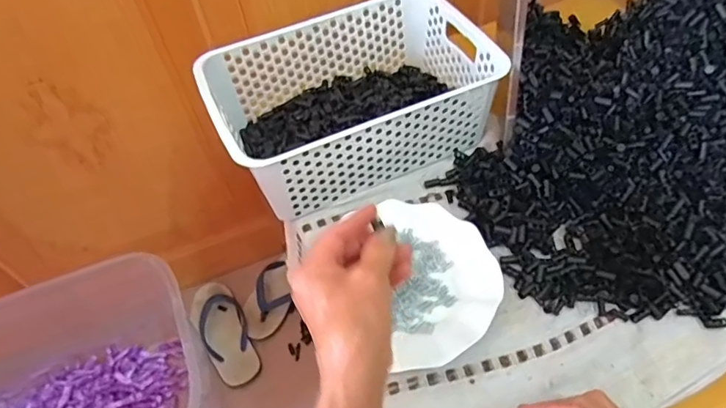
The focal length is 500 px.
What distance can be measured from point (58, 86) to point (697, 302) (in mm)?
791

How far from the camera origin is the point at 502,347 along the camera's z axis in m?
0.46

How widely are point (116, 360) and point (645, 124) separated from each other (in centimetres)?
97.1

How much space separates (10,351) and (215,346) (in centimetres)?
36.5

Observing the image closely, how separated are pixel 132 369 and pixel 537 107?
0.86 meters

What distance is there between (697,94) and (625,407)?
34.7 centimetres

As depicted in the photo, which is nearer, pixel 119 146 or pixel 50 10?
pixel 50 10

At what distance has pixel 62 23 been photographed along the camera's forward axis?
628 mm

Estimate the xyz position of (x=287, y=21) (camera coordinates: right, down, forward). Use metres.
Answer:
(-0.107, -0.262, 0.742)

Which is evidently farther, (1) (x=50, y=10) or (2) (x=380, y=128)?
(1) (x=50, y=10)

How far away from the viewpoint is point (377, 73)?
0.69m

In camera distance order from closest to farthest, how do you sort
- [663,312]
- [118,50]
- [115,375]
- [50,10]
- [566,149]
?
[663,312] < [566,149] < [50,10] < [118,50] < [115,375]

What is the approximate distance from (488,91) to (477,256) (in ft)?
0.61

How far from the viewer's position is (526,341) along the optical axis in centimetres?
45.7

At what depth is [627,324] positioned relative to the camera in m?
0.46

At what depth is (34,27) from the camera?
620 mm

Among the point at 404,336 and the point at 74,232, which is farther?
the point at 74,232

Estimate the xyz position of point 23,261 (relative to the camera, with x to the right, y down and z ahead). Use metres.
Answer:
(-0.567, 0.099, 0.859)

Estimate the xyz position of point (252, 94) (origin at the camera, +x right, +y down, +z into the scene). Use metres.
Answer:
(-0.136, -0.136, 0.642)

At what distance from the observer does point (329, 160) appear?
0.52 m

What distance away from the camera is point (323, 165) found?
1.693 ft

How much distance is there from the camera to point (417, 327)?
0.47 m

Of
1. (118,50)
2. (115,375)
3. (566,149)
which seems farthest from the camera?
(115,375)
